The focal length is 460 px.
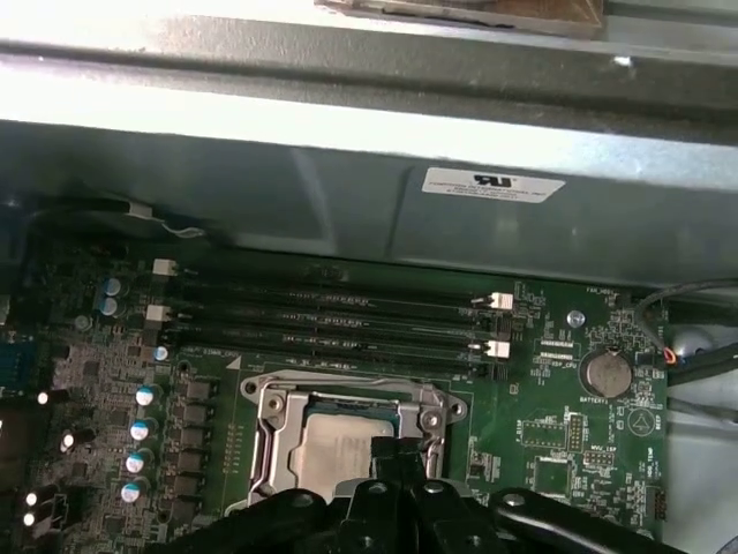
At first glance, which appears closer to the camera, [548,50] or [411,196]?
[548,50]

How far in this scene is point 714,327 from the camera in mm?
226

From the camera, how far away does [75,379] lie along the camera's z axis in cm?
20.8

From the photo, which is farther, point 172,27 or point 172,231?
point 172,231

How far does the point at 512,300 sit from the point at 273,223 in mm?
114

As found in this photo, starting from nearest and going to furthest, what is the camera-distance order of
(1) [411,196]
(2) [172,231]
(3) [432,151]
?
(3) [432,151] → (1) [411,196] → (2) [172,231]

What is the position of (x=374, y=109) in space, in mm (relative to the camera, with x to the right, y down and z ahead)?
(1, -25, 67)

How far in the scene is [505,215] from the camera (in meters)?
0.13

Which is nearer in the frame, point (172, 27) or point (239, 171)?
point (172, 27)

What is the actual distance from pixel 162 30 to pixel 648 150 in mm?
74

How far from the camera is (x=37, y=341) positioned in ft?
0.69

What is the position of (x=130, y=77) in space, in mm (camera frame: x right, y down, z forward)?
(-35, -30, 67)

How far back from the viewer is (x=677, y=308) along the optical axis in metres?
0.23

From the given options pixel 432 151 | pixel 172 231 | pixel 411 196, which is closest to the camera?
pixel 432 151

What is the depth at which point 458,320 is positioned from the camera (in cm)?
20.9

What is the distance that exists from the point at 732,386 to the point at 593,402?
0.263 ft

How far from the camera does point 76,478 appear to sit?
0.20 m

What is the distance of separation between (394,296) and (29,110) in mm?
161

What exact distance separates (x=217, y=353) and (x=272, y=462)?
0.179 feet

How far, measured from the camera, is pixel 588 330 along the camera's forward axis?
0.21 metres

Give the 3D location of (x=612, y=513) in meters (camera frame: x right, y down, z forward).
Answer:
(0.110, 0.103, 0.202)

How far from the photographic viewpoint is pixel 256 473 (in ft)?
0.66

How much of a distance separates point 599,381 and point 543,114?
17.1 cm
